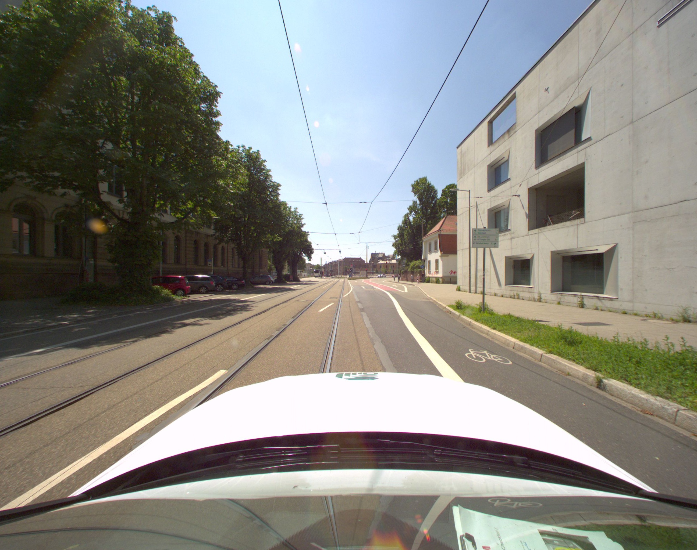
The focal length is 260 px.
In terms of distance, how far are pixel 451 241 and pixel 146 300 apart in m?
37.0

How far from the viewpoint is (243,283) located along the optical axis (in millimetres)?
27239

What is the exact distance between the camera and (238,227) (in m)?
27.5

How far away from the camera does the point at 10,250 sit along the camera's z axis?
45.9 feet

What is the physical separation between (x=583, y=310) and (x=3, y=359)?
16820mm

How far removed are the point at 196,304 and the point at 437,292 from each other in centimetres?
1956

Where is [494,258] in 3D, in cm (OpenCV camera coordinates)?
(1006, -108, 1862)

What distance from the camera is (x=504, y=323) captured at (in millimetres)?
7905

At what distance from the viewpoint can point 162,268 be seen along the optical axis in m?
24.4

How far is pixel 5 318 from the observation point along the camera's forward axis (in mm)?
8853

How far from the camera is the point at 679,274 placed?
8.20 m

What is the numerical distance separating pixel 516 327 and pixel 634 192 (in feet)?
24.4

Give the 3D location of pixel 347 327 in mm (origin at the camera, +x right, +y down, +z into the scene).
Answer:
(-163, 1495, 7279)

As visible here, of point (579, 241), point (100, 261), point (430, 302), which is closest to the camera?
point (579, 241)

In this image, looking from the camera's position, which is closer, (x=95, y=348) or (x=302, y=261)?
(x=95, y=348)

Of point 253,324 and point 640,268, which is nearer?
point 253,324

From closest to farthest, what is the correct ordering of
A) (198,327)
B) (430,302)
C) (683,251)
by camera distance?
(198,327) < (683,251) < (430,302)

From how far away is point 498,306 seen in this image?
1272 cm

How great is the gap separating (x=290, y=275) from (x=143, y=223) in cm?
4116

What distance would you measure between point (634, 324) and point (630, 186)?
17.7 feet

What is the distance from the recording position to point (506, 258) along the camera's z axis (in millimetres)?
17286

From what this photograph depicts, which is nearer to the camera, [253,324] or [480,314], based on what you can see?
[253,324]

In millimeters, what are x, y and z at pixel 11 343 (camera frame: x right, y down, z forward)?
(-7473, 1523, 5706)
